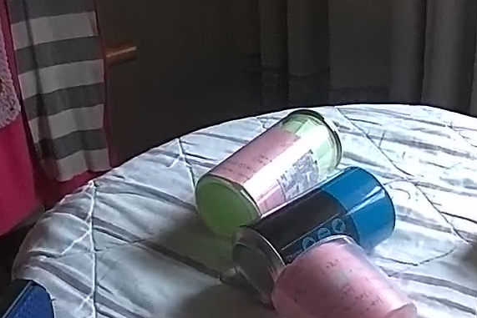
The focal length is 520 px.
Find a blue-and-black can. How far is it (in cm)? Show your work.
Position in the image: (349, 204)
Opposite edges: (242, 275), (387, 192)
Size in pixels = sqrt((387 - 242)^2 + (275 - 192)^2) = 167 px
True size: about 11.9 cm
Depth = focal length * true size / size in pixels = 520 * 11.9 / 167 = 37.1 cm
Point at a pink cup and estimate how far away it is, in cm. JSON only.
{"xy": [331, 291], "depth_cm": 28.0}
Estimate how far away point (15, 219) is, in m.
1.066
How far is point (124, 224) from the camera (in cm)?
42.9
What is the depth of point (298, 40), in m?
1.308
